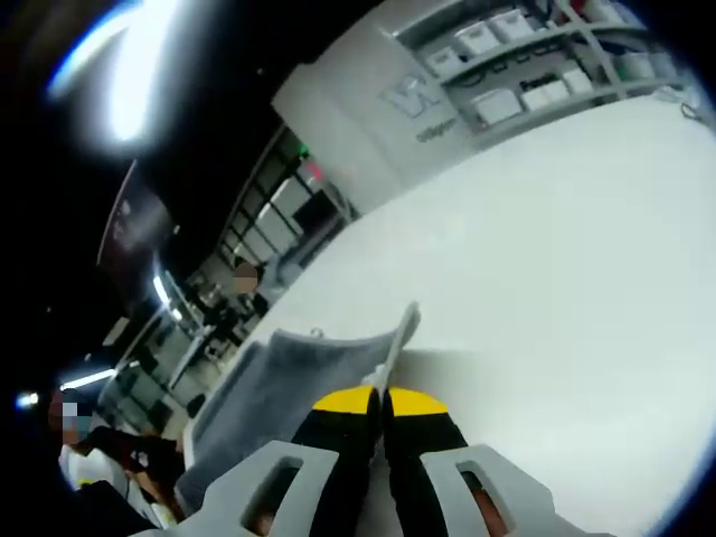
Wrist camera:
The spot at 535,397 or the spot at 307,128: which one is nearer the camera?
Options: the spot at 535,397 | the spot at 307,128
the spot at 535,397

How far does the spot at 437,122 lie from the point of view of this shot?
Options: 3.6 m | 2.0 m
2.0 m

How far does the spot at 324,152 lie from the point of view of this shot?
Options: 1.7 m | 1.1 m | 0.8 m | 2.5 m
2.5 m

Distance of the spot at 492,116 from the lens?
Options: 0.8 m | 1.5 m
1.5 m

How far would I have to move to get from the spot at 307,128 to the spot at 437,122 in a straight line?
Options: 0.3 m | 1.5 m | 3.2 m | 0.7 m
1.5 m

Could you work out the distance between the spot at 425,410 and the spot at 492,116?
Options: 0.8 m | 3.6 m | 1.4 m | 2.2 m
2.2 m

